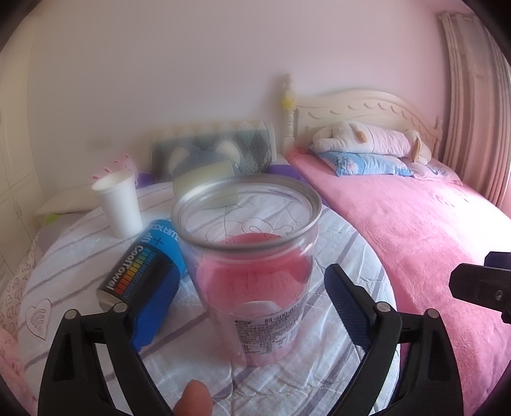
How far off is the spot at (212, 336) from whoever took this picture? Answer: 14.6 cm
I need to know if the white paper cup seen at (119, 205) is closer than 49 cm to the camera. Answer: Yes
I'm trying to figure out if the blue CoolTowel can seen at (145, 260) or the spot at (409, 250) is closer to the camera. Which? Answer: The blue CoolTowel can seen at (145, 260)
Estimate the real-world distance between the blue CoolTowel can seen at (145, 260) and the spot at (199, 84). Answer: 118.8 cm
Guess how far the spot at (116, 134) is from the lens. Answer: 104.6 cm
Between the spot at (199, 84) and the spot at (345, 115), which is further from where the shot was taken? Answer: The spot at (345, 115)
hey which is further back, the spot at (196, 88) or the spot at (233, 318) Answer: The spot at (196, 88)
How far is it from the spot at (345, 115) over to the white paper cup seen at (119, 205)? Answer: 137.8 cm
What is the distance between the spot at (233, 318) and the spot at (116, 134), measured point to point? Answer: 144.9 cm
